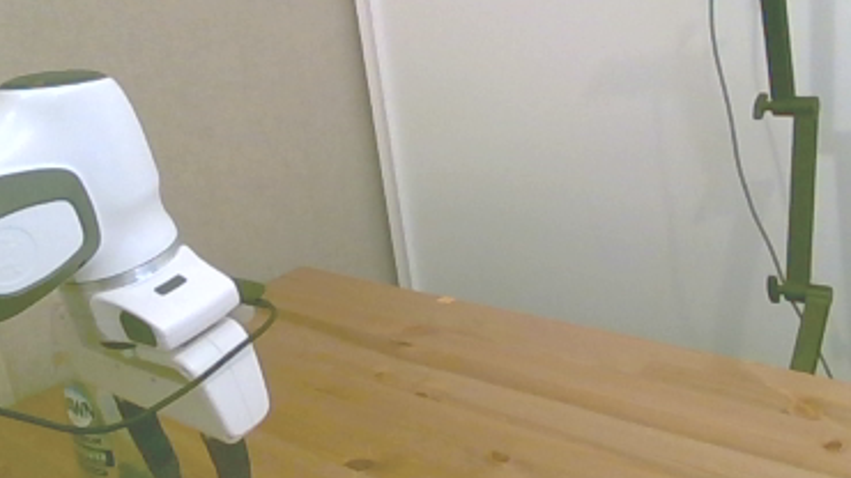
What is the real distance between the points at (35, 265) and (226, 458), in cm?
20.8
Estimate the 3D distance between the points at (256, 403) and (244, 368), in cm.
2.6
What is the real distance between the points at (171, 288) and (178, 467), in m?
0.21
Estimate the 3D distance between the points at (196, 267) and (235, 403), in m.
0.10
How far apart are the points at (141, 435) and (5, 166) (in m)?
0.28
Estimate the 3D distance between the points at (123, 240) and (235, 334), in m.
0.10
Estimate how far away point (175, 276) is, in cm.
61.2
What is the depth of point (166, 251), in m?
0.62
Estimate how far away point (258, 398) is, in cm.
61.2
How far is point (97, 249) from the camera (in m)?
0.57
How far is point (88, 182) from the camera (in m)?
0.56
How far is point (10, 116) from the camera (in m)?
0.55
